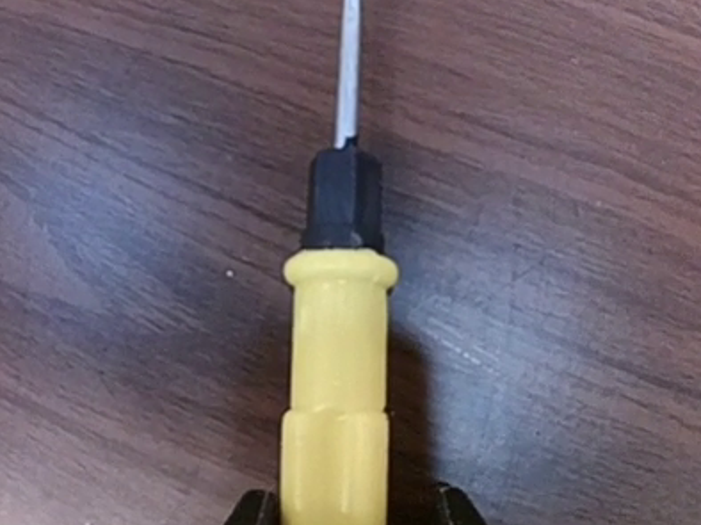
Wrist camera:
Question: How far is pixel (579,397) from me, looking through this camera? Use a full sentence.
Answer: Seen from the camera, pixel (579,397) lies at a depth of 10.4 cm.

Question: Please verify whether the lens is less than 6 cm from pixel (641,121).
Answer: no

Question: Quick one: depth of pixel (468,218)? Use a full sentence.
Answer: Along the camera's viewing axis, pixel (468,218) is 11.3 cm out.

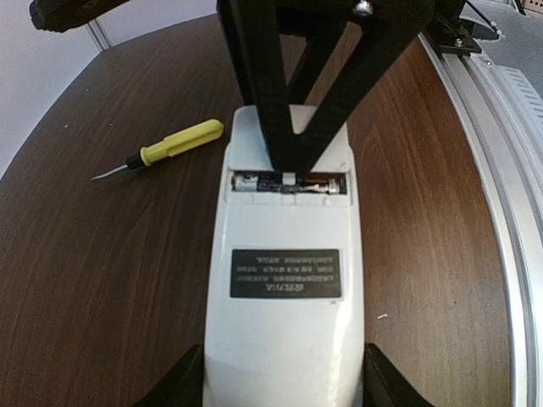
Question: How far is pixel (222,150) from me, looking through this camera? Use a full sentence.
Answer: Seen from the camera, pixel (222,150) lies at a depth of 24.7 cm.

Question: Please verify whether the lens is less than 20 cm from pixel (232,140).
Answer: yes

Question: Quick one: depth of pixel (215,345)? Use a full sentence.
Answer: Along the camera's viewing axis, pixel (215,345) is 8.3 cm out.

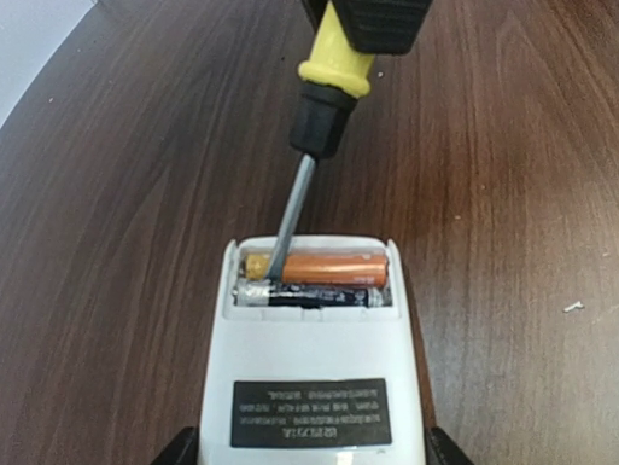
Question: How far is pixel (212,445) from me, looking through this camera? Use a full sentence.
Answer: Seen from the camera, pixel (212,445) lies at a depth of 8.1 cm.

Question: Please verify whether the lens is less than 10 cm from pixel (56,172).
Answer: no

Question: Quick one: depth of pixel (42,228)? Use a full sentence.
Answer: Along the camera's viewing axis, pixel (42,228) is 24.5 cm out.

